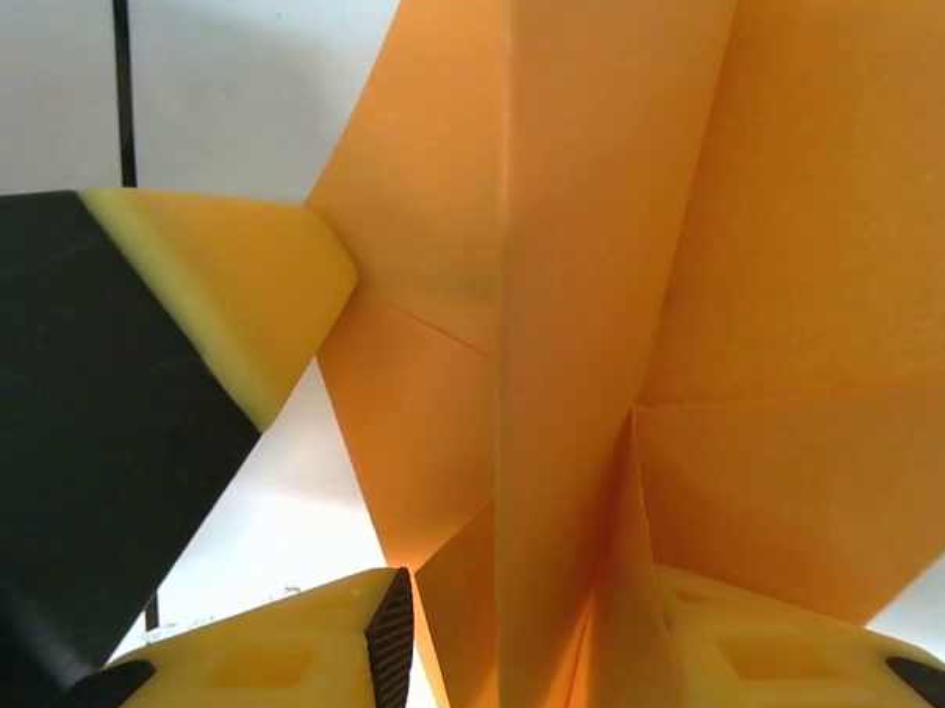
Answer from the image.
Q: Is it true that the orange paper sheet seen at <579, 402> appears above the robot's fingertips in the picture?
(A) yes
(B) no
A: A
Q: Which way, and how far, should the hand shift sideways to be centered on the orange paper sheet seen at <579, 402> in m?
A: 0.008m right
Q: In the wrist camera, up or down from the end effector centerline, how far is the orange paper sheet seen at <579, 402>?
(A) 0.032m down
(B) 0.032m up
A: B
